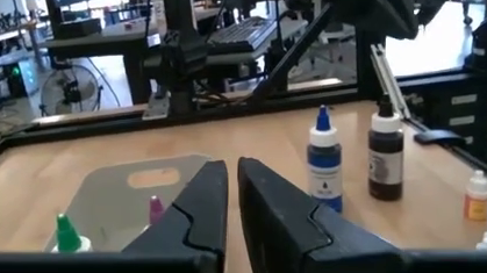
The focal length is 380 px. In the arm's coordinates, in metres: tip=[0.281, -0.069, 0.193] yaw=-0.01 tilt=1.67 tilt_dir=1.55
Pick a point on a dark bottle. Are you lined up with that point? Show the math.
Dark bottle: at (386, 156)
Where the gripper would land if it went straight down: below the image
Gap right in the image: about 0.180 m
Gap up in the image: about 0.270 m
Image right, in the arm's axes = (cos(yaw), sin(yaw)) = (cos(-0.01), sin(-0.01)) = (1.000, -0.010)
Image up, in the arm's axes = (-sin(yaw), cos(yaw)) = (0.010, 1.000)
Move = gap right * image right + gap up * image up = 0.180 * (1.000, -0.010) + 0.270 * (0.010, 1.000) = (0.183, 0.268) m
Goal = tip + move = (0.281, -0.069) + (0.183, 0.268) = (0.464, 0.199) m
Distance to move = sqrt(0.183^2 + 0.268^2) = 0.325 m
Lined up (within 0.02 m)? 0.325 >= 0.02, so no
